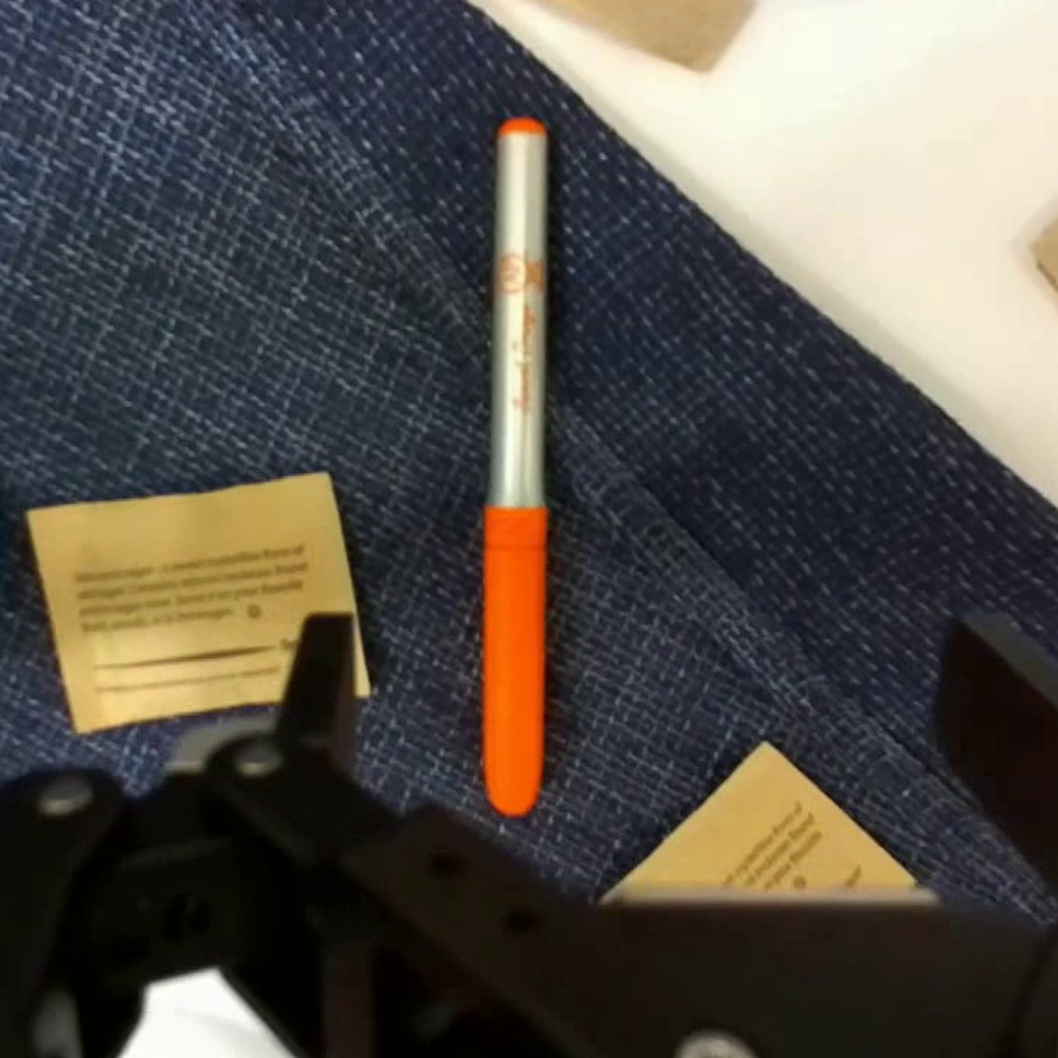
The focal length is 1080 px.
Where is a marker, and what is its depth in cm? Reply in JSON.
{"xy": [520, 276], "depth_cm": 21.4}
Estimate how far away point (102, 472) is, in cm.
22.8
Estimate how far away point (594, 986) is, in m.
0.075
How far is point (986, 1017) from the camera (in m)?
0.082
